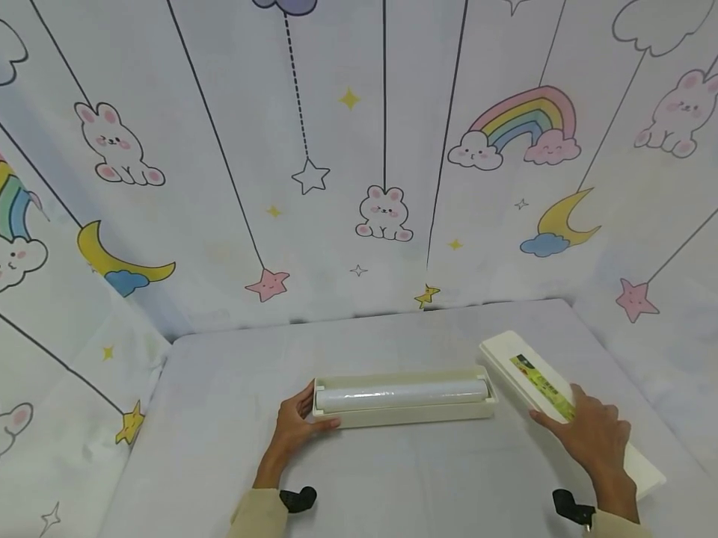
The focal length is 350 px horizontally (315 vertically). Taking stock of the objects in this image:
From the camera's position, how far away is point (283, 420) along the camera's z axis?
635 mm

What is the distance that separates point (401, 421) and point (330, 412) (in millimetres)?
141

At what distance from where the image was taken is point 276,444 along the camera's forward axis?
58.6cm

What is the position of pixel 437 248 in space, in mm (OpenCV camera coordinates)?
(175, -50, 777)

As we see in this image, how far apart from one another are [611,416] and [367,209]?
564mm

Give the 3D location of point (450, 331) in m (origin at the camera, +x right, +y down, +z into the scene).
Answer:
(0.236, 0.179, 0.898)

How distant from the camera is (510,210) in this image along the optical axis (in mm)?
713

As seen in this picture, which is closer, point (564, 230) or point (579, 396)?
point (579, 396)

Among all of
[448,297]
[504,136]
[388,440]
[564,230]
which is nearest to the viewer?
[504,136]

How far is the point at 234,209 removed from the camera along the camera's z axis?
64.2 centimetres

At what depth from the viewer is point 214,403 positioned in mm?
728

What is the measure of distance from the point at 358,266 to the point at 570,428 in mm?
504

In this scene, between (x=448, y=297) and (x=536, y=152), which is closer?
(x=536, y=152)

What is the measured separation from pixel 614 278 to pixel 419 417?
54.1 centimetres

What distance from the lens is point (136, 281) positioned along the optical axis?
0.746 m

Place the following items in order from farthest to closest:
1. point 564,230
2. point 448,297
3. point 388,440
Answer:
point 448,297 → point 564,230 → point 388,440

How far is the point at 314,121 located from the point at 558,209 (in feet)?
1.705

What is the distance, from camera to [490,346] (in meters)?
0.718

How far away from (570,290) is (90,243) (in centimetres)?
107.4

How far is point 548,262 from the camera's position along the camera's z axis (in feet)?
2.715

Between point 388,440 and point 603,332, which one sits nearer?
point 388,440

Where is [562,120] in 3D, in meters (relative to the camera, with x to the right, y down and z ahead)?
(0.336, -0.273, 0.569)

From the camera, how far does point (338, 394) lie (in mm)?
685
